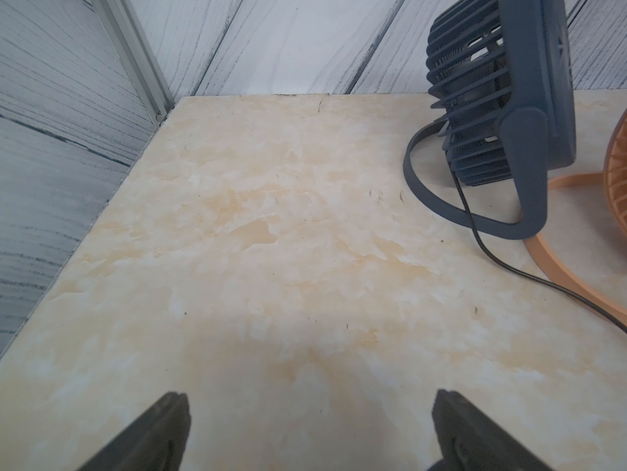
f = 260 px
Check: the spot at (201, 148) nearer than 0.1m to camera? Answer yes or no.
=> No
What distance is the spot at (483, 213) from the camera at?
=> 0.221m or so.
Depth to the spot at (505, 144), please.
=> Close to 0.171m.
Need the closer of the spot at (283, 380) and the spot at (284, 86) to the camera.
=> It looks like the spot at (283, 380) is nearer.
Determine the distance from the spot at (483, 213) to the spot at (505, 144).
=> About 0.066m apart.
depth from camera for the spot at (233, 288)
=> Looks like 0.187m.
